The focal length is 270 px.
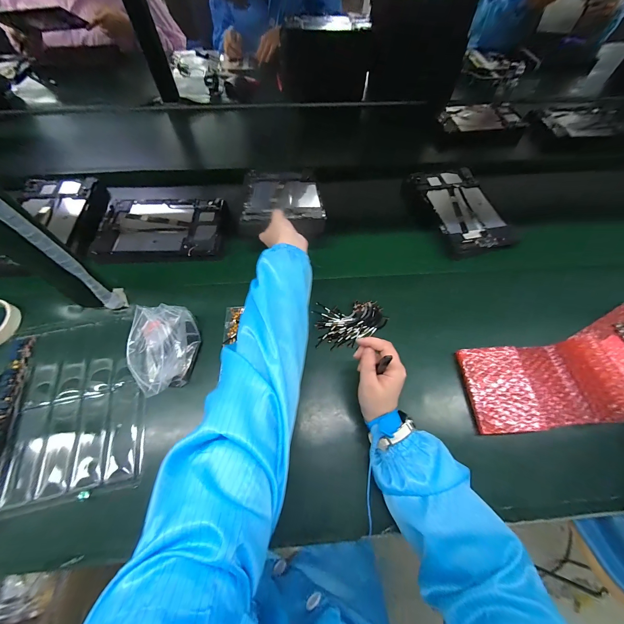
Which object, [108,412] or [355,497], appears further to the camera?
[108,412]

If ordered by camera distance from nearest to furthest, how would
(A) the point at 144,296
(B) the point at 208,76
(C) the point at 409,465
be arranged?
(C) the point at 409,465 → (A) the point at 144,296 → (B) the point at 208,76

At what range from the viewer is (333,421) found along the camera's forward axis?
0.405 meters

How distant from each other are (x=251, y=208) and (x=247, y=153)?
559 mm

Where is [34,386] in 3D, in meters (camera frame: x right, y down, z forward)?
(-0.425, 0.114, 0.412)

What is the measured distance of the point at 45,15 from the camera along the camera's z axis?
88.0cm

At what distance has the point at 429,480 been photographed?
306 millimetres

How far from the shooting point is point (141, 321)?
40.9cm

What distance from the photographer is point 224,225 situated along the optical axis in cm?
54.5

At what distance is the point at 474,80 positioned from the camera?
0.876 metres

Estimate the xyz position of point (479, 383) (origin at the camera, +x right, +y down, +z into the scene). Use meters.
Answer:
(0.257, 0.110, 0.413)

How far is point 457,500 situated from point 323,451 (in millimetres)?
171

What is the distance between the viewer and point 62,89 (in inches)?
37.56

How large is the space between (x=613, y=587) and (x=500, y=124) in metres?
1.061

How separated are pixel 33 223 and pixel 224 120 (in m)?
0.730

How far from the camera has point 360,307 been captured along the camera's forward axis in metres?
0.469

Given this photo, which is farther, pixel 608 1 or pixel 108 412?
pixel 608 1

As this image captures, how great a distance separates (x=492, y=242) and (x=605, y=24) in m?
1.095

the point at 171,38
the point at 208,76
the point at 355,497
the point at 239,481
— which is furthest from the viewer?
the point at 171,38

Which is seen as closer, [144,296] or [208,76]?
[144,296]

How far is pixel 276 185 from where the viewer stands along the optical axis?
578mm

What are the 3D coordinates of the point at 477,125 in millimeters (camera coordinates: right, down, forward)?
(455, -512, 740)

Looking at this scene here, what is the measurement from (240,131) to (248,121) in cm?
4.0
